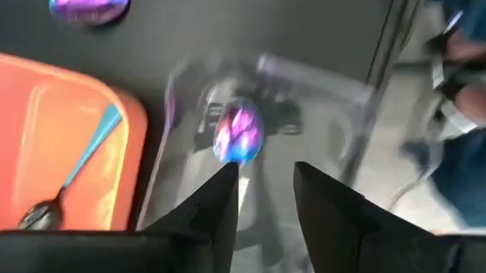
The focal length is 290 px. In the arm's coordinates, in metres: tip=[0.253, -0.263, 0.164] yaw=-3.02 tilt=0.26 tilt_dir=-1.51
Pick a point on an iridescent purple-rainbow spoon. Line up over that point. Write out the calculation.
Iridescent purple-rainbow spoon: at (236, 135)
Spot straight below the gripper: (248, 129)
Offset right in the image ≈ -0.011 m
Offset up in the image ≈ -0.005 m
Image right, in the arm's axes = (cos(yaw), sin(yaw)) = (cos(-3.02), sin(-3.02)) = (-0.993, -0.121)
Image up, in the arm's axes = (-sin(yaw), cos(yaw)) = (0.121, -0.993)
Move = offset right × image right + offset up × image up = -0.011 × (-0.993, -0.121) + (-0.005) × (0.121, -0.993) = (0.010, 0.006) m
Goal = tip + move = (0.253, -0.263) + (0.010, 0.006) = (0.263, -0.257) m
Length of the move = √(0.010² + 0.006²) = 0.012 m
Lined up before moving (within 0.02 m)? 0.012 < 0.02, so yes
